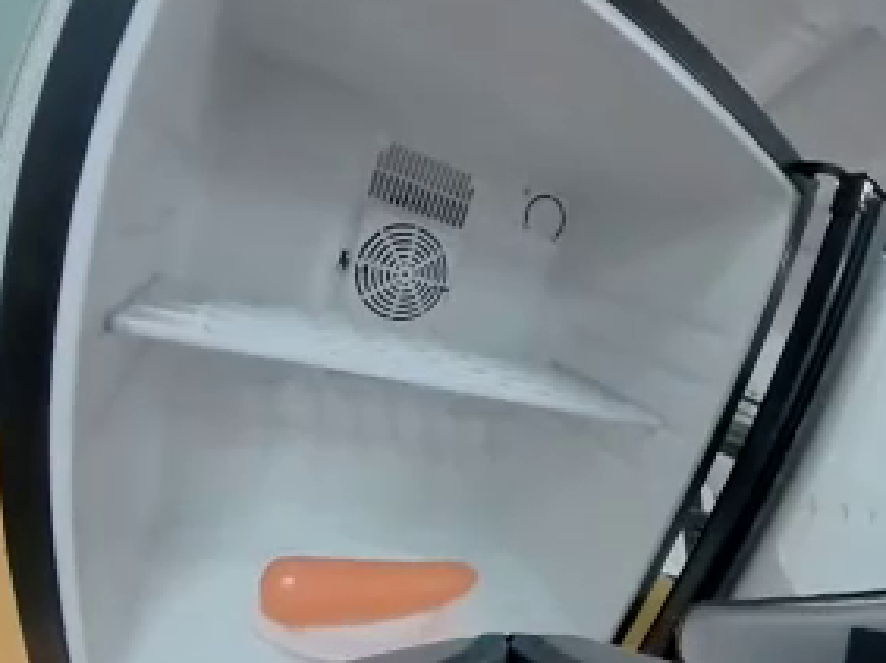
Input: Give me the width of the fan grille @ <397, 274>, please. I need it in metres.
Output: 0.08
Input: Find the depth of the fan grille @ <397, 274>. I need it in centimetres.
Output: 38
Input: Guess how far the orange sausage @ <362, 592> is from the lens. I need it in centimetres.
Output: 32
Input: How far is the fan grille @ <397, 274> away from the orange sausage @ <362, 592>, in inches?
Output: 10
